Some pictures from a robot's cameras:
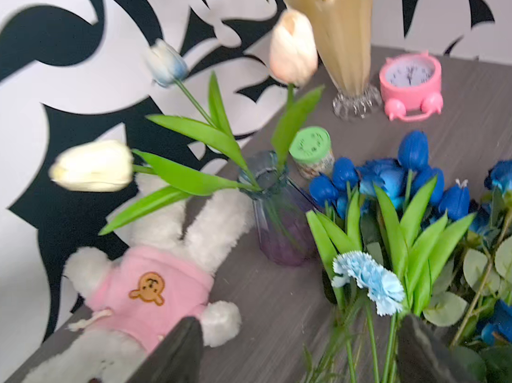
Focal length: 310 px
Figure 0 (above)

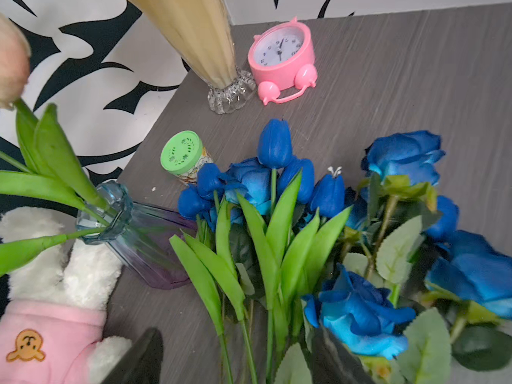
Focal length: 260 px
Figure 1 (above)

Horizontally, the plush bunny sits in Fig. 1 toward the left.
